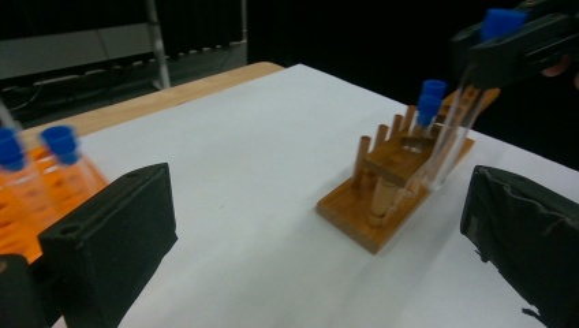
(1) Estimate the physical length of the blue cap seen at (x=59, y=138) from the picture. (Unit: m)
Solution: 0.023 meters
